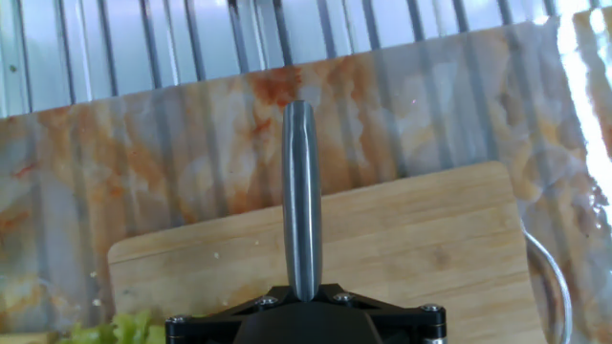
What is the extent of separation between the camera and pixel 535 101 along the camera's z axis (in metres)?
0.39

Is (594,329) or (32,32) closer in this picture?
(594,329)

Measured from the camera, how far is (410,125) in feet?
1.27

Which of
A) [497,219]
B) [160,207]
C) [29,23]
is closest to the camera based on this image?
[497,219]

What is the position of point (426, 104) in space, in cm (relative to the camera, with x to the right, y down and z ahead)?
(10.5, -6.6, 38.8)

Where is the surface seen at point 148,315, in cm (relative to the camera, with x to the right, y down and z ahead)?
(-13.0, 11.1, 35.1)

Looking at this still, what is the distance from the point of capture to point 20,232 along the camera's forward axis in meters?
0.38

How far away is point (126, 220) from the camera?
383 millimetres

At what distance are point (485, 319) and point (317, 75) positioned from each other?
251 millimetres

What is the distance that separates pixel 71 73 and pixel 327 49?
23.8cm

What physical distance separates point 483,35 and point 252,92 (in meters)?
0.21

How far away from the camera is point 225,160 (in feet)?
1.27

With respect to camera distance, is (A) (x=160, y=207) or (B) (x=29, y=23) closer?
(A) (x=160, y=207)

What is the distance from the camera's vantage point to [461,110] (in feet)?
1.27

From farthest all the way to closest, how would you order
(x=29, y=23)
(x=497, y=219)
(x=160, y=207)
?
(x=29, y=23), (x=160, y=207), (x=497, y=219)

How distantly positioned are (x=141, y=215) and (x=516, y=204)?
0.32m

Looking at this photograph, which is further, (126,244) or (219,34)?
(219,34)

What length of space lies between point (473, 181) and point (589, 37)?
175 mm

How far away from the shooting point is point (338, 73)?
39.3 centimetres

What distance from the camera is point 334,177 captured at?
0.38m

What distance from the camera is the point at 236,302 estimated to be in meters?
0.35

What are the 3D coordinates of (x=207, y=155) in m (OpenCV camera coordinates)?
(-0.092, -0.021, 0.388)

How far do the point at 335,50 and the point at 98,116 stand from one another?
22.4 cm
